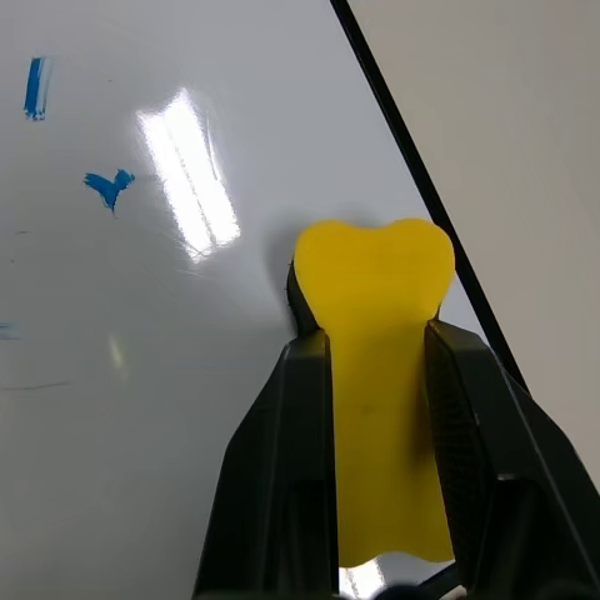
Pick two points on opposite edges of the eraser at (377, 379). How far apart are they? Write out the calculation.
True size ≈ 6.3 cm
Opposite edges: (373, 227), (383, 552)
Apparent size = √((383 − 373)² + (552 − 227)²) = 325 px
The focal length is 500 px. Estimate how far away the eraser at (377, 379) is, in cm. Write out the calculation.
Depth = focal length × true size / apparent size = 500 × 6.3 / 325 = 9.7 cm
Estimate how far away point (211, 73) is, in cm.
11.4
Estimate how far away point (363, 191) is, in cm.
11.9
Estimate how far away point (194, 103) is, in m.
0.113
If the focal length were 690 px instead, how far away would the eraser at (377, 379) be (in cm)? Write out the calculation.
Depth = focal length × true size / apparent size = 690 × 6.3 / 325 = 13.4 cm
